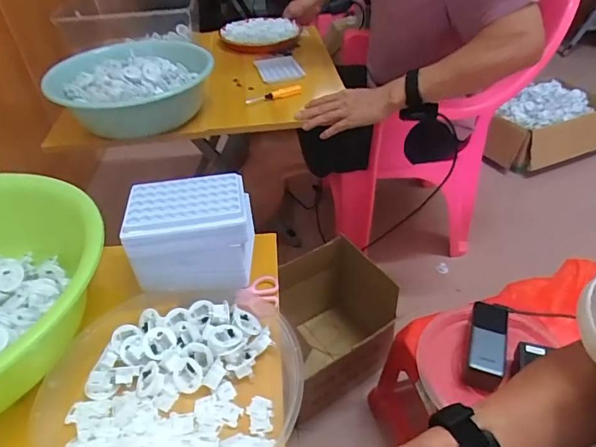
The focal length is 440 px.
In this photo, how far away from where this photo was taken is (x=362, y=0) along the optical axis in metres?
1.336

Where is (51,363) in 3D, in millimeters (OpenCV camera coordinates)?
(-258, 147, 473)

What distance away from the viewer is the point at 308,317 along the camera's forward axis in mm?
1085

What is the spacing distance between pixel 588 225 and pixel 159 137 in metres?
1.436

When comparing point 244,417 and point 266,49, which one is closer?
point 244,417

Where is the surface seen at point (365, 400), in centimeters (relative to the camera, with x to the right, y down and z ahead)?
(14.5, 37.9, 94.7)

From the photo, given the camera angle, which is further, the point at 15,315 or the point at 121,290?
the point at 121,290

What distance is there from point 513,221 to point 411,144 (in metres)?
0.667

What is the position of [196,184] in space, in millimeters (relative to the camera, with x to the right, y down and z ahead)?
(-118, -45, 519)

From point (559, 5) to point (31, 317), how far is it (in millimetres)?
1042

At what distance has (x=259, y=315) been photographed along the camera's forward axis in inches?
19.79

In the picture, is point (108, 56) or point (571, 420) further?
point (108, 56)

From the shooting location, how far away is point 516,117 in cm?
154.3

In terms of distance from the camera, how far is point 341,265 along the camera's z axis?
1015mm

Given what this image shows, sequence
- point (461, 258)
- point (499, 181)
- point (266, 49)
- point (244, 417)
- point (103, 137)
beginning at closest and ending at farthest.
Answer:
point (244, 417)
point (103, 137)
point (266, 49)
point (461, 258)
point (499, 181)

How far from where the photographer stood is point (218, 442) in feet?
1.279

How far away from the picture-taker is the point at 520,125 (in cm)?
149.0

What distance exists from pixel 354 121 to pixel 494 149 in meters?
0.858

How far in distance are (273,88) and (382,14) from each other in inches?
10.10

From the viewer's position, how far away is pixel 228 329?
457mm

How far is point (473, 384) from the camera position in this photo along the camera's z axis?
671 millimetres

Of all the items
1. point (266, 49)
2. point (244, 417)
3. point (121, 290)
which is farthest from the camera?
point (266, 49)

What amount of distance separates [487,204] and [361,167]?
1.994ft
